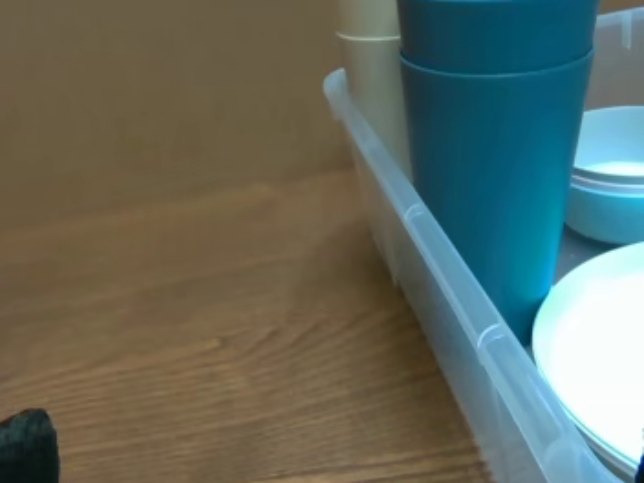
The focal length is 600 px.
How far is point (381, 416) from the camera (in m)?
0.322
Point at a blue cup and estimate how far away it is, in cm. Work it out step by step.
Position in the image: (494, 11)
Edge pixels: (400, 20), (595, 11)
Span in pixels = √((595 − 400)² + (20 − 11)²) = 195 px
Actual span ≈ 7.9 cm
Distance = focal length × actual span ÷ span in pixels = 600 × 7.9 ÷ 195 = 24.3 cm
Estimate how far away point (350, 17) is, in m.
0.325
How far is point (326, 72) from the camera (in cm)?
57.3
